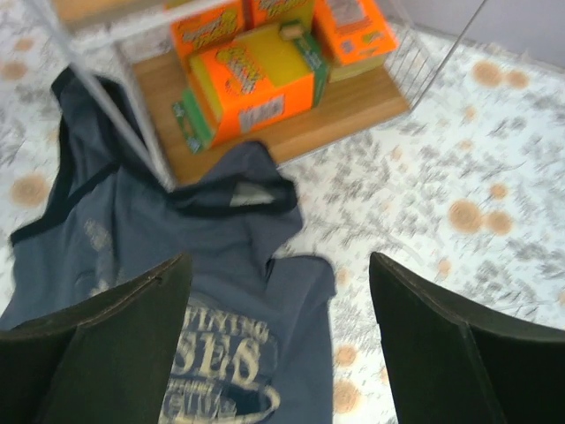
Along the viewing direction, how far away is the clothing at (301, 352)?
0.339 m
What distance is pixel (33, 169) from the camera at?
0.388 m
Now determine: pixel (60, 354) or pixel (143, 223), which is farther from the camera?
Pixel (143, 223)
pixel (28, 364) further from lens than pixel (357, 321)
No
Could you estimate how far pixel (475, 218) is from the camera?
0.400 m
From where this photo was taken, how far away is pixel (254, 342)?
0.336 m
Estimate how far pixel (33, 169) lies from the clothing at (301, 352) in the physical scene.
0.358 m
